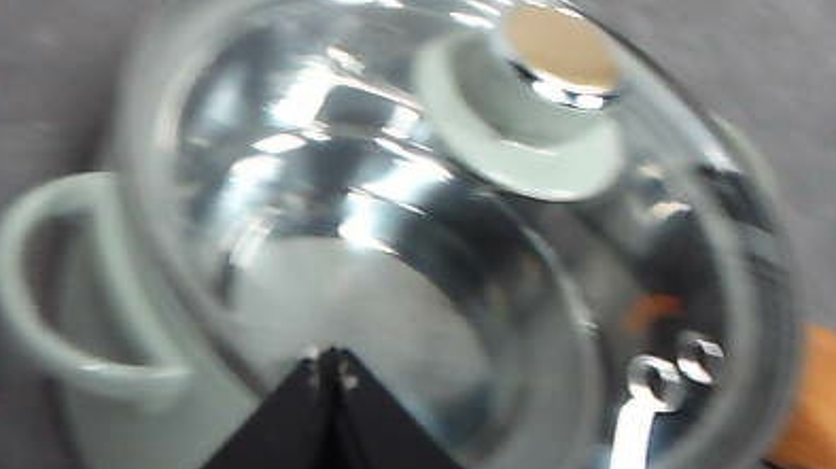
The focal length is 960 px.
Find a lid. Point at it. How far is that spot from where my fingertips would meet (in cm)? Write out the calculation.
Where the fingertips would meet: at (329, 382), depth ≈ 13.3 cm
Lid: at (391, 155), depth ≈ 40.7 cm
Forward = object depth - fingertip depth = 40.7 - 13.3 = 27.4 cm
Right of the fingertips ≈ 2.6 cm
Down from the fingertips ≈ -4.0 cm
Straight-line distance = √(forward² + right² + down²) = √(27.4² + 2.6² + (-4.0)²) = 27.8 cm
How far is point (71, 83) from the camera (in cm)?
47.4
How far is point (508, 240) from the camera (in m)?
0.43
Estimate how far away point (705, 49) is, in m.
0.69
